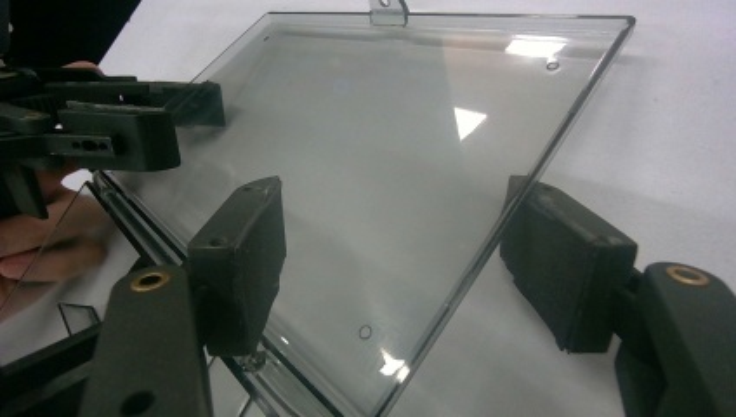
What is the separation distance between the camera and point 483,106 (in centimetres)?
13.1

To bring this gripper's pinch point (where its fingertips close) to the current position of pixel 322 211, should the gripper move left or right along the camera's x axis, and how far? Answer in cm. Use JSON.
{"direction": "left", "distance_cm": 2.7}

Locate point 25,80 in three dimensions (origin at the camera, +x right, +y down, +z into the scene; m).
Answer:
(-0.168, -0.062, 0.184)

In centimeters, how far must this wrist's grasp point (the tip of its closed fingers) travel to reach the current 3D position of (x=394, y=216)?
2.0

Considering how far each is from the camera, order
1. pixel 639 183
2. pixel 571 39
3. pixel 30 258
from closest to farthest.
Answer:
pixel 639 183 < pixel 571 39 < pixel 30 258

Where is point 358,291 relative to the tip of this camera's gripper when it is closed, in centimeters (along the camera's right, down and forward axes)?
(-1.2, 2.1, 1.5)

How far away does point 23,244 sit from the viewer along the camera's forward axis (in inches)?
6.69

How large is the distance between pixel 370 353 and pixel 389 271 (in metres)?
0.026

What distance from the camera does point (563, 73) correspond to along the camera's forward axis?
120 millimetres

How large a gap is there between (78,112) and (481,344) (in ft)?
0.532

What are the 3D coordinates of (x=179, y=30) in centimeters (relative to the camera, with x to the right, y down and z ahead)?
(-15.9, -15.1, 31.8)

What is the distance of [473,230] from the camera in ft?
0.380

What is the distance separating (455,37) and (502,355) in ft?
0.389

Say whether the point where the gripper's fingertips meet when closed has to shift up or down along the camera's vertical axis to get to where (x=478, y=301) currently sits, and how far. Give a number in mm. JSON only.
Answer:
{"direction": "down", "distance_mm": 20}

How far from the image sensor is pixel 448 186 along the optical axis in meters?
0.126

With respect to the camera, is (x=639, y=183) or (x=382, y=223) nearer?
(x=639, y=183)

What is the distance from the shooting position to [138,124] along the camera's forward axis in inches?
5.47

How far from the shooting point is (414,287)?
118 millimetres

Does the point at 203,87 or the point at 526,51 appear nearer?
the point at 526,51

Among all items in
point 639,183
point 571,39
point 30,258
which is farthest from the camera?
point 30,258

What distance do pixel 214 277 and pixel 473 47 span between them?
126mm

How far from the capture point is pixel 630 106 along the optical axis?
105 millimetres

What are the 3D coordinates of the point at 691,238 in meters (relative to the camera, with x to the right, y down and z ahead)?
(0.076, 0.007, 0.087)

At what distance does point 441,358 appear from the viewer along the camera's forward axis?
0.106 metres

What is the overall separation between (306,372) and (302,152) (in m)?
0.094

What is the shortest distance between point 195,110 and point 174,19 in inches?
7.53

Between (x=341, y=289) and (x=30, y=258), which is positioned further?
(x=30, y=258)
